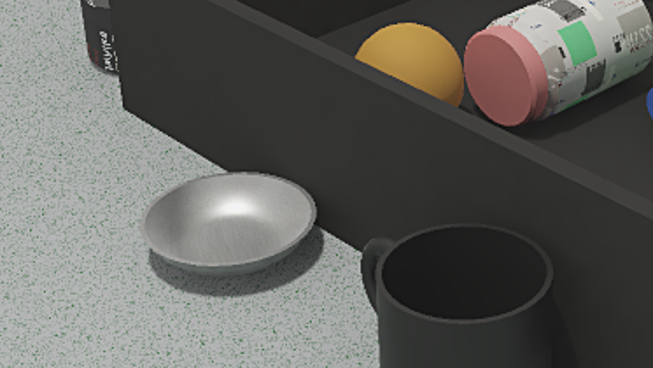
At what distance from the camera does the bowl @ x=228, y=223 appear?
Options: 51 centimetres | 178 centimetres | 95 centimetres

95 centimetres

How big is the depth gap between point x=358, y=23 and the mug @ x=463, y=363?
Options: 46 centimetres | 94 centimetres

46 centimetres

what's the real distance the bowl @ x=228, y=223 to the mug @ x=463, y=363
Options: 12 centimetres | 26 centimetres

26 centimetres

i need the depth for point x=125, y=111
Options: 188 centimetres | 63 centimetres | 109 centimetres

109 centimetres

